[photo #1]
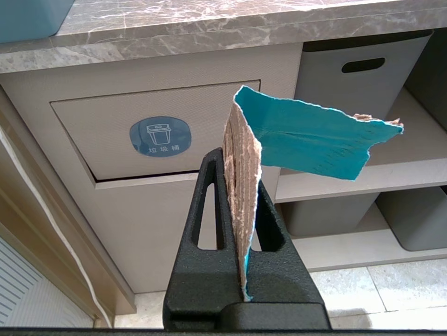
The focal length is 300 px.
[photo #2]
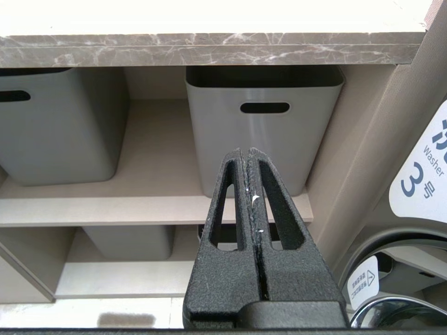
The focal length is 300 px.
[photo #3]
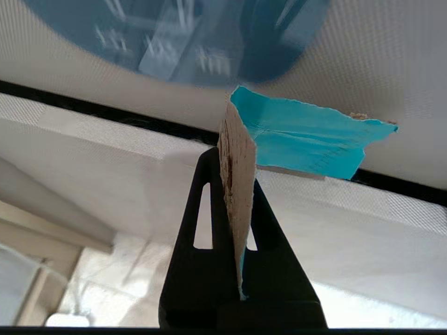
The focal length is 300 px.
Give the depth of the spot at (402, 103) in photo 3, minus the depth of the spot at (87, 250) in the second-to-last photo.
-0.922 meters.

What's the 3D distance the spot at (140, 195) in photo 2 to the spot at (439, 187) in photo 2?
0.575 meters.

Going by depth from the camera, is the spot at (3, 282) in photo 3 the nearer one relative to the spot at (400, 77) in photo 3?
No.

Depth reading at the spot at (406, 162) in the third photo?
0.164 meters.

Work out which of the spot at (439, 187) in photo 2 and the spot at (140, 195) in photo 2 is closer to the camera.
The spot at (439, 187) in photo 2.

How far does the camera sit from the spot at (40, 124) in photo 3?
0.187 meters.

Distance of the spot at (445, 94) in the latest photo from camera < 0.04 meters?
No.

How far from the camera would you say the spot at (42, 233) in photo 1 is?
0.562 meters.

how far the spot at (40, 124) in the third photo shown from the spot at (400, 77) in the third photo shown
0.191 meters.

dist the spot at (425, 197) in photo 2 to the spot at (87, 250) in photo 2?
1.023 meters.

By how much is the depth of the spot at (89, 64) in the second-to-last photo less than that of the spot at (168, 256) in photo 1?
0.480 meters.

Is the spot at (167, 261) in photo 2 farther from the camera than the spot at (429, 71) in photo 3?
Yes.

